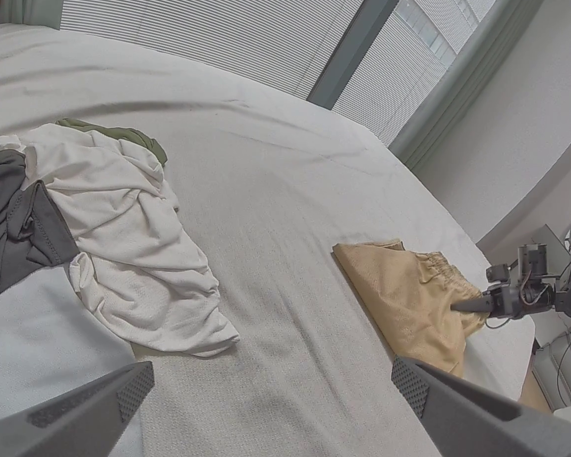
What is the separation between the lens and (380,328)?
34.3 cm

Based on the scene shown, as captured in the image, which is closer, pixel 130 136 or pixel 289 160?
pixel 130 136

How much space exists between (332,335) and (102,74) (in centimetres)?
70.4

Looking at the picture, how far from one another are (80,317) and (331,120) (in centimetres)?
122.4

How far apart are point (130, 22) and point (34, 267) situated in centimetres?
115.6

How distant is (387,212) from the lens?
25.72 inches

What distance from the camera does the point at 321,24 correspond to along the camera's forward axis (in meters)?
1.121

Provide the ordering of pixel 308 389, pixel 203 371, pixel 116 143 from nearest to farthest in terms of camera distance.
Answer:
pixel 203 371, pixel 308 389, pixel 116 143

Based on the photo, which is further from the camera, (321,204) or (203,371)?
(321,204)

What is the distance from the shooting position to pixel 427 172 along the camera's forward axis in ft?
6.412

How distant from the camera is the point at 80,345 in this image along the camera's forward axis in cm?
14.3

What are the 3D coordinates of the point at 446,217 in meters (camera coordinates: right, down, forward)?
(0.702, -0.051, 1.019)

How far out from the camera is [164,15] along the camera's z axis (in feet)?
2.647

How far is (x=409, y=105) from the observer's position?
1.585m

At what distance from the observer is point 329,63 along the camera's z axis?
130.3 cm

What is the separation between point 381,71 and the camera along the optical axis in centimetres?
134.2

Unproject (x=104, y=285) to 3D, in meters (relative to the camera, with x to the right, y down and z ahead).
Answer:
(-0.147, 0.046, 0.176)

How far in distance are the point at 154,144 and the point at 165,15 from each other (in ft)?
3.139

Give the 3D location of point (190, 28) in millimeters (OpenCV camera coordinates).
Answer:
(-400, -878, 895)

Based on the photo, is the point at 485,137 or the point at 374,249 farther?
the point at 485,137

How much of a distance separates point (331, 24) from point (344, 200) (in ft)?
3.867

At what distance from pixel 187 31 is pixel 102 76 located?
0.678 metres

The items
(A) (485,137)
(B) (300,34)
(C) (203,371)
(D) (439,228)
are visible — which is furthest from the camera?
(A) (485,137)
